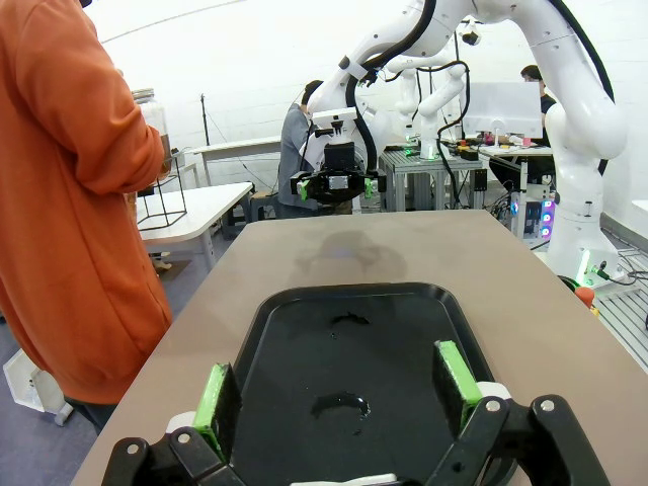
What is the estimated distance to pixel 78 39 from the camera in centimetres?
28.7

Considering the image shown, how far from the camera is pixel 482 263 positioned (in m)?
0.597

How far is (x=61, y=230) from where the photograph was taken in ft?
1.183

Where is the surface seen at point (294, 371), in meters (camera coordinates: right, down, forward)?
(-0.043, 0.120, 0.389)

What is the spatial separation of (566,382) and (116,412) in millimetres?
491

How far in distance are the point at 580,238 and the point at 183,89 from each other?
13.596 feet

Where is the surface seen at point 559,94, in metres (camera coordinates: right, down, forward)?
(0.439, -0.326, 0.560)

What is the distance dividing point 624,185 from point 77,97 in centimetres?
371.0

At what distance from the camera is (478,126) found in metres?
2.239

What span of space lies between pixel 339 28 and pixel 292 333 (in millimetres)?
3722

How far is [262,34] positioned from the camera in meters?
3.292

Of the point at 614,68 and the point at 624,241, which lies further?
the point at 624,241

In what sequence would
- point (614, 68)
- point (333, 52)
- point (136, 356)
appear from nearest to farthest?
point (136, 356), point (614, 68), point (333, 52)

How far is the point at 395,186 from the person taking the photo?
7.979 ft

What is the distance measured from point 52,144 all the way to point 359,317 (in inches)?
18.07

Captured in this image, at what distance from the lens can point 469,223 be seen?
78.2 centimetres

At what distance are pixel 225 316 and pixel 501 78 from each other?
14.091 feet

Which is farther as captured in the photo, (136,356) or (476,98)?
(476,98)

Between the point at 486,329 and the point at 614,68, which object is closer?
the point at 486,329

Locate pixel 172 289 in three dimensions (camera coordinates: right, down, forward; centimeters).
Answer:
(-119.7, 19.7, 254.2)

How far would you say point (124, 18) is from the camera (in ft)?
10.371

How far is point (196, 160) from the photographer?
3615mm

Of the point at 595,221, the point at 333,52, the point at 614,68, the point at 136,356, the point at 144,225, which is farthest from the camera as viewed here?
the point at 333,52
